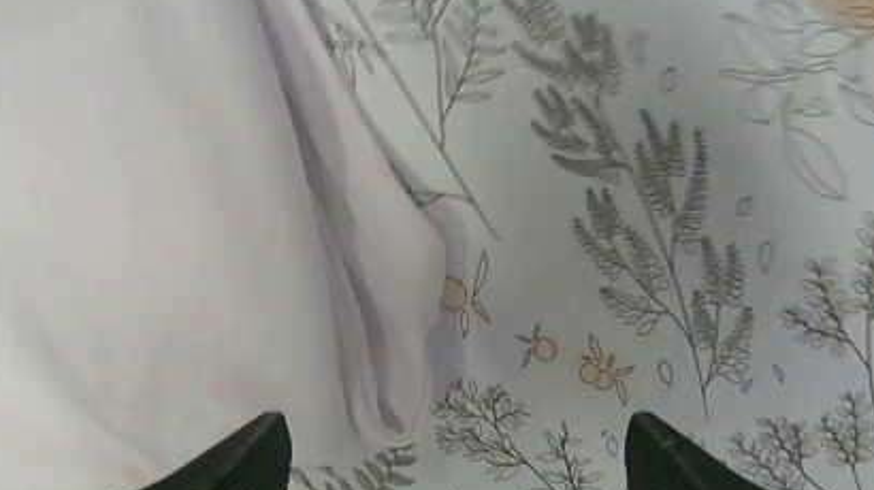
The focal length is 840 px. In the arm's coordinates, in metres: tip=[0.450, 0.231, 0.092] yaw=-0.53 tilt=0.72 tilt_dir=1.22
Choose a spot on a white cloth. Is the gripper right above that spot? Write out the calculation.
White cloth: pixel (67, 260)
Where the gripper would land: (499, 353)
Offset right in the picture ≈ -0.106 m
Offset up in the picture ≈ 0.024 m
Picture right, in the arm's axes = (cos(yaw), sin(yaw)) = (cos(-0.53), sin(-0.53)) = (0.863, -0.506)
Picture up, in the arm's axes = (-sin(yaw), cos(yaw)) = (0.506, 0.863)
Move = offset right · picture right + offset up · picture up = -0.106 · (0.863, -0.506) + 0.024 · (0.506, 0.863) = (-0.079, 0.074) m
Target = tip + move = (0.450, 0.231) + (-0.079, 0.074) = (0.371, 0.305) m
Length of the move = √((-0.079)² + 0.074²) = 0.108 m
Lined up (within 0.02 m)? 0.108 ≥ 0.02, so no
